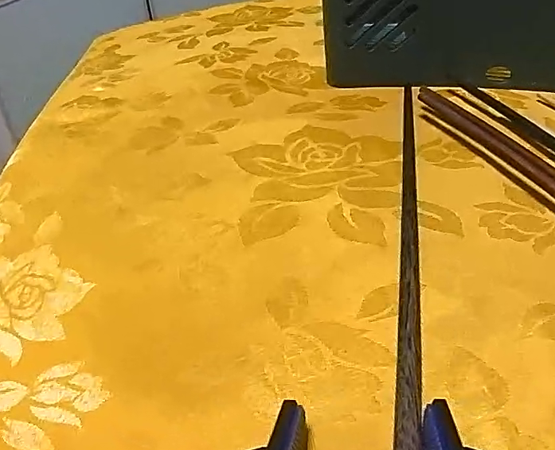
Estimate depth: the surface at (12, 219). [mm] 230 mm, roughly.
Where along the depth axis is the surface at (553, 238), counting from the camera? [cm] Roughly 16.8 cm.
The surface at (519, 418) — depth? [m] 0.115 m, roughly.
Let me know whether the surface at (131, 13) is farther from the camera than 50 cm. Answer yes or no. Yes
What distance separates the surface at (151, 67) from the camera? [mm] That's 366 mm.
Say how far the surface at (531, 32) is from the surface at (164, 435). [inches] About 10.9 in.
